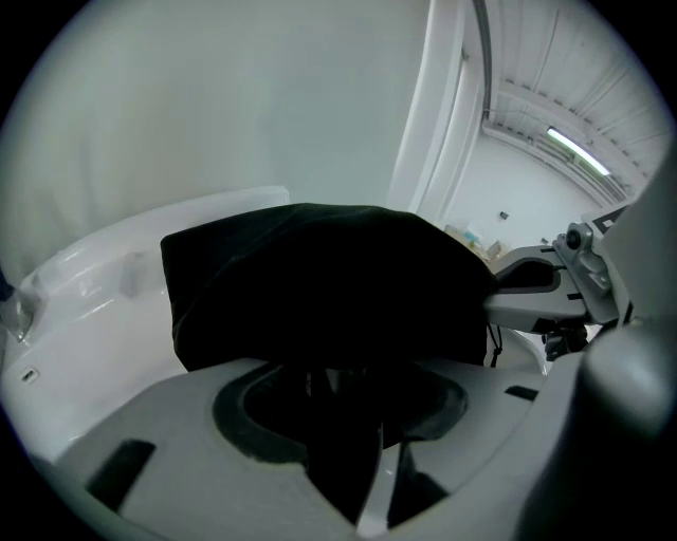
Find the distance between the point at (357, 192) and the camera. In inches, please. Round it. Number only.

26

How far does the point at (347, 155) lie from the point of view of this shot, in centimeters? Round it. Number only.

51

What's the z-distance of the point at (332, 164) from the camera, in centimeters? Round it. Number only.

49

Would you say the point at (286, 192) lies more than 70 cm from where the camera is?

no

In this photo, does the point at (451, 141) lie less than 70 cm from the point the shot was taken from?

no

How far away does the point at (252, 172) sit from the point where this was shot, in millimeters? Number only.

328

